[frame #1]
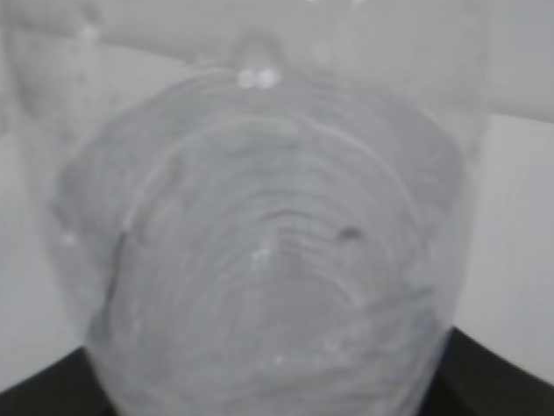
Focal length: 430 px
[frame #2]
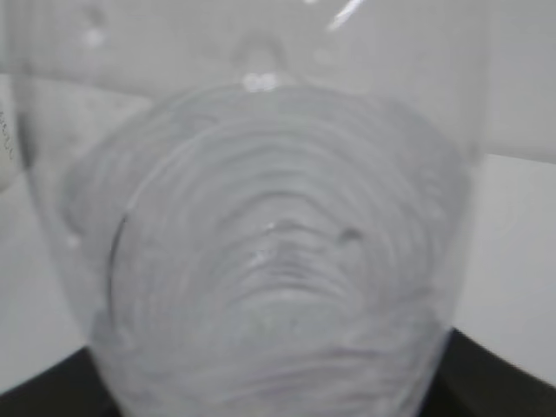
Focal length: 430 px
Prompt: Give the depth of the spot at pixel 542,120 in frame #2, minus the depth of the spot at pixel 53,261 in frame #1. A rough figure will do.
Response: 14 cm

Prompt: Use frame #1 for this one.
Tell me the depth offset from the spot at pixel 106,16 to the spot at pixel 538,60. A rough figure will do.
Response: -14 cm

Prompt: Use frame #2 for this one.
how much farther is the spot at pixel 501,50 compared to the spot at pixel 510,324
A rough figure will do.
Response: 12 cm

